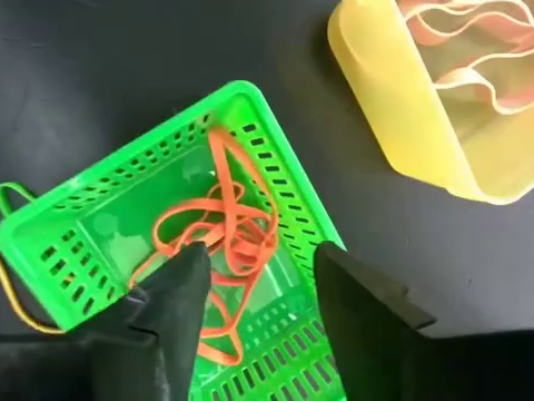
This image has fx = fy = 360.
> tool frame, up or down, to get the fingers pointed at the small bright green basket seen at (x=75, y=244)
down
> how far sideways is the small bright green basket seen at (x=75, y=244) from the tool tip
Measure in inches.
left 3.4 in
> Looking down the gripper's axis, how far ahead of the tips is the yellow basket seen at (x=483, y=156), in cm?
around 9.7 cm
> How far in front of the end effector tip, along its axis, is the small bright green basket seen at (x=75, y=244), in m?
around 0.058 m
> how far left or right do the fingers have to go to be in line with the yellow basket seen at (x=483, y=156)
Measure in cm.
right 12.7 cm
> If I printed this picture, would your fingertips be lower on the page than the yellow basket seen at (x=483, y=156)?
yes
